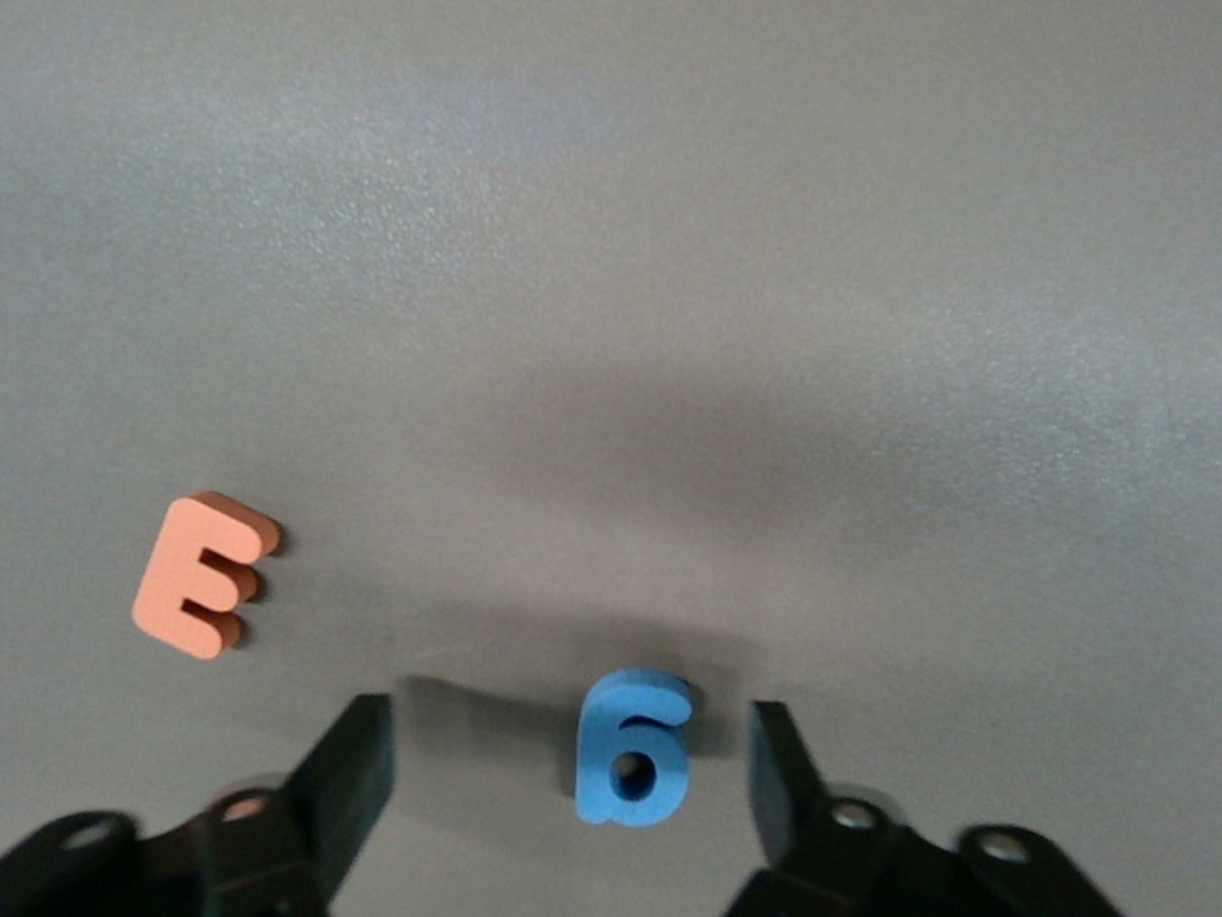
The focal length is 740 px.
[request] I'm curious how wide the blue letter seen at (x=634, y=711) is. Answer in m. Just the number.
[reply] 0.022
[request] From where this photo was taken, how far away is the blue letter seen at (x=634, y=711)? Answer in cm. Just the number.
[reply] 15.2
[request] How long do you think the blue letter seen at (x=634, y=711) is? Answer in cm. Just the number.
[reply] 3.4
